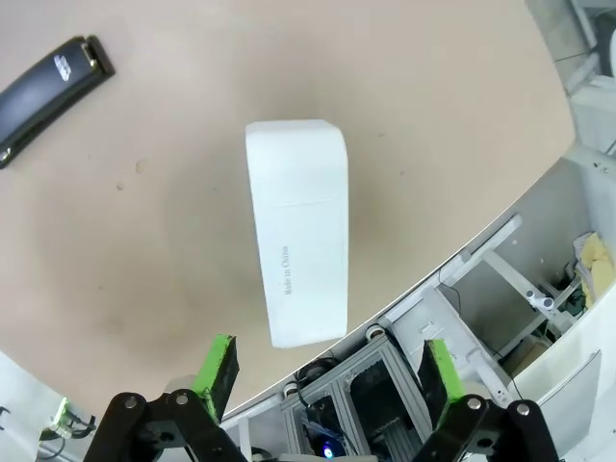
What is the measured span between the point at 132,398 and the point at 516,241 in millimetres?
1758

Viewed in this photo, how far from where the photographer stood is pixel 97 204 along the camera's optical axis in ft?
0.73

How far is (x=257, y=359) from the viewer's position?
0.30 metres

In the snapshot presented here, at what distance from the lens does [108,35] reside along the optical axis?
0.17 m

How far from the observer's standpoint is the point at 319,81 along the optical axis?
0.667 feet

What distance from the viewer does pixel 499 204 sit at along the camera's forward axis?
25.1cm

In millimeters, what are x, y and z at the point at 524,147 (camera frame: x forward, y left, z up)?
(231, -176, 74)

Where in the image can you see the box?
(296,230)

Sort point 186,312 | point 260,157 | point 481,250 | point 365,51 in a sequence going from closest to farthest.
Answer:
point 260,157 < point 365,51 < point 186,312 < point 481,250

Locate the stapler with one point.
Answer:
[48, 81]

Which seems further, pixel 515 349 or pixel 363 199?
pixel 515 349

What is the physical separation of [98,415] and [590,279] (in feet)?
7.35

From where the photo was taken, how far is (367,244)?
25.6 cm

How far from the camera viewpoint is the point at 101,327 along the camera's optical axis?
272 mm

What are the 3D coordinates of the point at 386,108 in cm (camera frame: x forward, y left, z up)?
(21.3, -5.6, 8.7)

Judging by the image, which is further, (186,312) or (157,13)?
(186,312)

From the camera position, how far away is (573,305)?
63.85 inches

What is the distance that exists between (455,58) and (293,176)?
15.1 cm

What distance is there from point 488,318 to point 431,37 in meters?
1.72
